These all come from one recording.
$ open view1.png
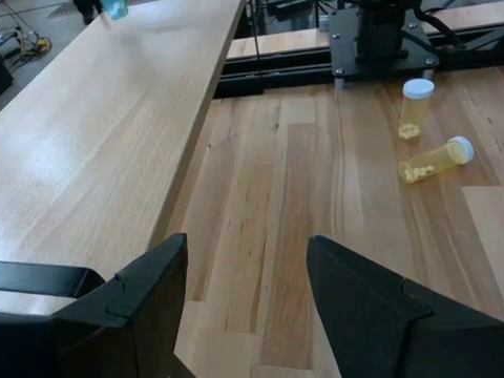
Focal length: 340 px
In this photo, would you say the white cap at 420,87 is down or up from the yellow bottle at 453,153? up
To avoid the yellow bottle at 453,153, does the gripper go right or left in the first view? left
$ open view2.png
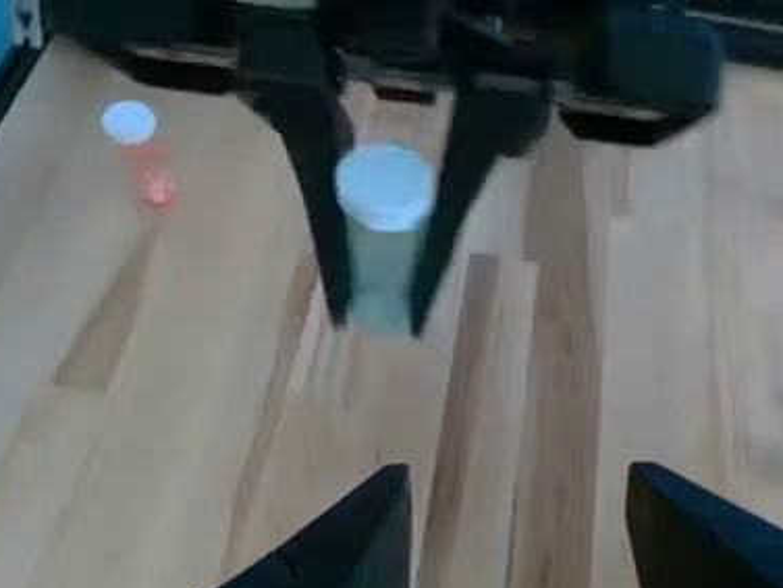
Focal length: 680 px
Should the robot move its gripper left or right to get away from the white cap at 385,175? right
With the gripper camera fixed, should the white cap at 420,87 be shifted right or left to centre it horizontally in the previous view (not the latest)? left
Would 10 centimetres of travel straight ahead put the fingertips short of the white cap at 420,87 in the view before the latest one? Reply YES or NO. YES.
